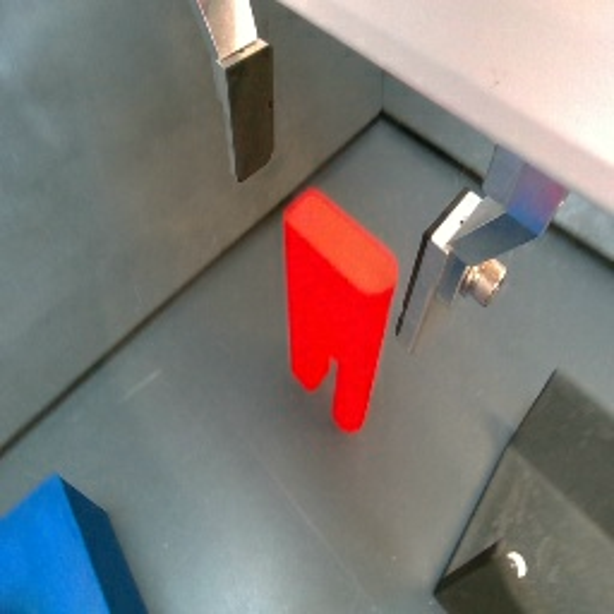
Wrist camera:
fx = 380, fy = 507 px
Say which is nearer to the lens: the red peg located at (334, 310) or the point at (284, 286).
The red peg located at (334, 310)
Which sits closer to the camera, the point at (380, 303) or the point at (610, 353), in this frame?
The point at (380, 303)
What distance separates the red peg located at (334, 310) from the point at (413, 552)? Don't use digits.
One hundred nine millimetres
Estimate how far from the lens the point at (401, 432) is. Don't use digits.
Two hundred twenty-four millimetres
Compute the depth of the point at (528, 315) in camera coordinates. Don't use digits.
Two hundred sixty-one millimetres
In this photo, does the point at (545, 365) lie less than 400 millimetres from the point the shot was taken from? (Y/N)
Y
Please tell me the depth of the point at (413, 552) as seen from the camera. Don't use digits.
One hundred ninety-five millimetres
